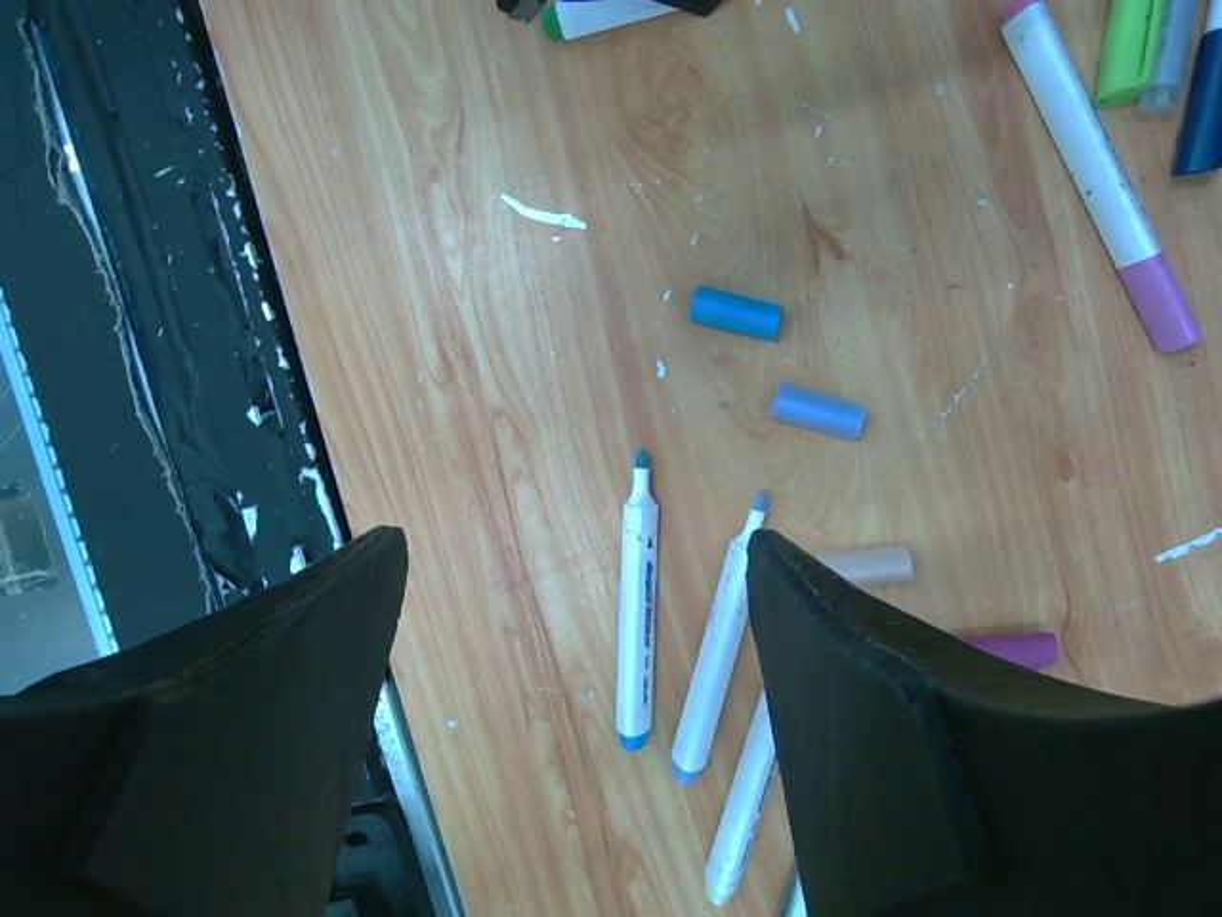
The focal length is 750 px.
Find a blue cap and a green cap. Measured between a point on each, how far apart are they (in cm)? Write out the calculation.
Blue cap: at (718, 310), depth ≈ 25.3 cm
Green cap: at (1117, 86), depth ≈ 22.4 cm
Gap in the image plane ≈ 13.4 cm
Depth gap = 25.3 − 22.4 = 2.9 cm
Total distance = √(gap in the image plane² + depth gap²) = √(13.4² + 2.9²) = 13.7 cm
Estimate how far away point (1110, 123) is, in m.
0.235
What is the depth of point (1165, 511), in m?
0.244
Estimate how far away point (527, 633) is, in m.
0.289
